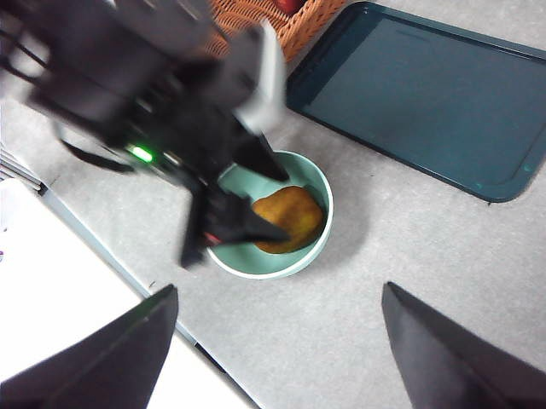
My fingers vs the dark tray at 446,98: how far apart, left to right? -> Right by 6.5 inches
how much up/down does the arm need to go, in the gripper's frame, to face the dark tray at 446,98 straight on -> Up by 1.2 inches
Measured only along the gripper's pointing direction, how far away from the fingertips is the teal bowl at 243,259? -> Around 7.9 inches
remaining fingertip advance to the dark tray at 446,98? -> Around 11.4 inches
